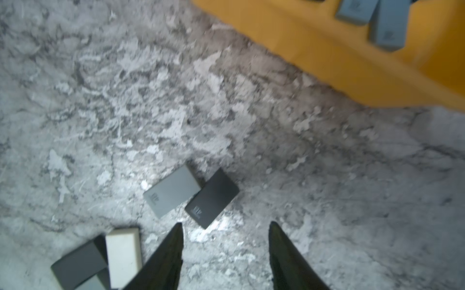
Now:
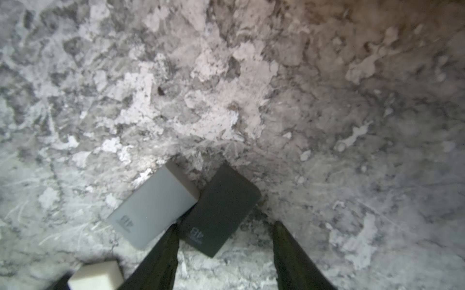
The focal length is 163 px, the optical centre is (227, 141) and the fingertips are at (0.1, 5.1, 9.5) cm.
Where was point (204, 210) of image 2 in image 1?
[204, 197]
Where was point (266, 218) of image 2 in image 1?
[242, 209]
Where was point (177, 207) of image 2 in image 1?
[188, 192]
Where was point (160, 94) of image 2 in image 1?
[187, 123]
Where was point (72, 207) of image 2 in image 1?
[117, 186]
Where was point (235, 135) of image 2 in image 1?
[228, 153]
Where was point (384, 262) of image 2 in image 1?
[317, 251]
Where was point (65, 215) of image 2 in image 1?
[111, 191]
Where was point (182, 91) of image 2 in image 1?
[200, 123]
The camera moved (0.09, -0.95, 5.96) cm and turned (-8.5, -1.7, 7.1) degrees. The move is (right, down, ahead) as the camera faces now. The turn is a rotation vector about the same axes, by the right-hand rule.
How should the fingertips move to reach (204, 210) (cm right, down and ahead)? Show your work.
Match in image 1: (204, 197)
Lens distortion: small
With the camera's turn undone = (204, 197) rotated by (8.5, 1.7, -7.1) degrees = (215, 173)
Shift in y = 173 - 210 = -37 px
Pixels from centre = 173 - 141 = 32 px
Depth = (focal length · move down - pixels from centre · move ahead) / shift = (163 · (-0.95) - 32 · 5.96) / (-37) = (-154.85 - 190.72) / (-37) = -345.57 / (-37) = 9.3 cm
Right of the camera ≈ -1.3 cm
Down from the camera ≈ 3.7 cm
Offset = (right, down, depth) - fingertips = (-1.3, 3.7, 9.3) - (0.1, 5.1, 9.5) = (-1.4, -1.4, -0.2) cm
If I closed now, would that point be between the fingertips? maybe
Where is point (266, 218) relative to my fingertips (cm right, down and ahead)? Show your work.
Match in image 1: (242, 209)
Lens distortion: small
With the camera's turn undone = (242, 209) rotated by (8.5, 1.7, -7.1) degrees = (253, 180)
Shift in y = 180 - 218 = -38 px
Pixels from centre = 180 - 141 = 39 px
Depth = (focal length · move down - pixels from centre · move ahead) / shift = (163 · (-0.95) - 39 · 5.96) / (-38) = (-154.85 - 232.44) / (-38) = -387.29 / (-38) = 10.2 cm
Right of the camera ≈ 2.4 cm
Down from the camera ≈ 4.5 cm
Offset = (right, down, depth) - fingertips = (2.4, 4.5, 10.2) - (0.1, 5.1, 9.5) = (2.3, -0.6, 0.7) cm
If I closed now, would that point be between the fingertips? maybe
